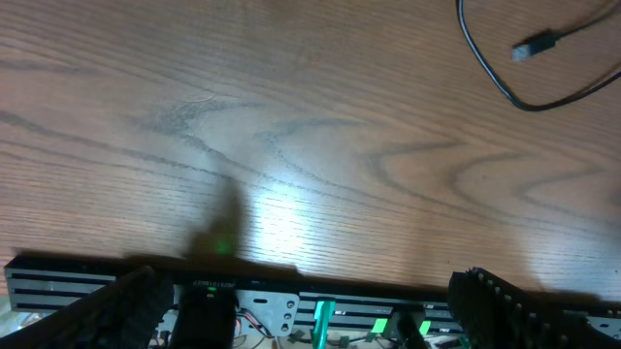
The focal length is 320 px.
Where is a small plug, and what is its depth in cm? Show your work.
Position in the image: (539, 43)
Edge pixels: (513, 54), (557, 35)
Apparent size = √((557 − 513)² + (54 − 35)²) = 48 px
Physical size ≈ 4.5 cm
Distance = focal length × physical size / apparent size = 320 × 4.5 / 48 = 30.0 cm
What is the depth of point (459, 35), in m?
0.295
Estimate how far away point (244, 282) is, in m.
0.364
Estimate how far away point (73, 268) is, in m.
0.332
